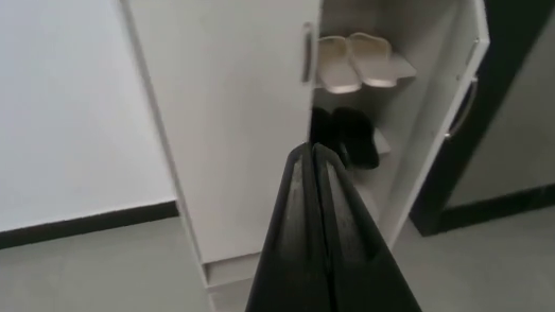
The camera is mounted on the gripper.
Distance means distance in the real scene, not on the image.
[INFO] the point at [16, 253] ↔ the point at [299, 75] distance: 38.8 in.
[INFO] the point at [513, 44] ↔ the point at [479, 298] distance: 26.7 in.
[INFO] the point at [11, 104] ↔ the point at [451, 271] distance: 46.4 in.
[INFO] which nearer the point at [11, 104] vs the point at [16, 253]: The point at [11, 104].
